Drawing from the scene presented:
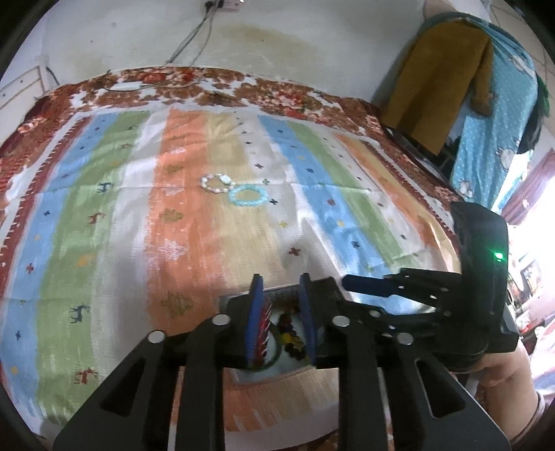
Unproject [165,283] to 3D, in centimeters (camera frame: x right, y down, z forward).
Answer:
(-14.9, 6.9, 23.9)

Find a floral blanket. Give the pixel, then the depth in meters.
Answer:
(173, 83), 0.661 meters

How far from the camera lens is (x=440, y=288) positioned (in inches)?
5.64

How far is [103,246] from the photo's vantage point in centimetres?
22.9

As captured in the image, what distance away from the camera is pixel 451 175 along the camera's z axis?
796 millimetres

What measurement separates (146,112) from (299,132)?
1.762ft

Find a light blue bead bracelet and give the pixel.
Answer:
(248,196)

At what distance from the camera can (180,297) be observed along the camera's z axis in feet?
0.775

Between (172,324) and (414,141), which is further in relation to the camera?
(414,141)

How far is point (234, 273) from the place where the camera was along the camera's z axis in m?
0.287

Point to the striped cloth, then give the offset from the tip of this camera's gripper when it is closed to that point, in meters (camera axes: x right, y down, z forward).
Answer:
(187, 226), offset (-0.146, -0.040, 0.182)

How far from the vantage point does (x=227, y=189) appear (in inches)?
15.47

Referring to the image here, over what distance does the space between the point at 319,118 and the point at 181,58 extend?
29.28 inches

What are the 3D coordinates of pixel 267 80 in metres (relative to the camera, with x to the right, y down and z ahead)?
(-0.068, -0.748, 0.885)

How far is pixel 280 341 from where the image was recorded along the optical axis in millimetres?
238

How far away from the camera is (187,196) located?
351 mm

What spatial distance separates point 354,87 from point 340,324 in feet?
4.742

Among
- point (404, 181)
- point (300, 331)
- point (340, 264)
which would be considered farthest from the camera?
point (404, 181)

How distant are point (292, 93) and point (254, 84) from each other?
203mm

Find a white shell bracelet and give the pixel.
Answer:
(215, 183)

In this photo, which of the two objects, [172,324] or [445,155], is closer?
[172,324]
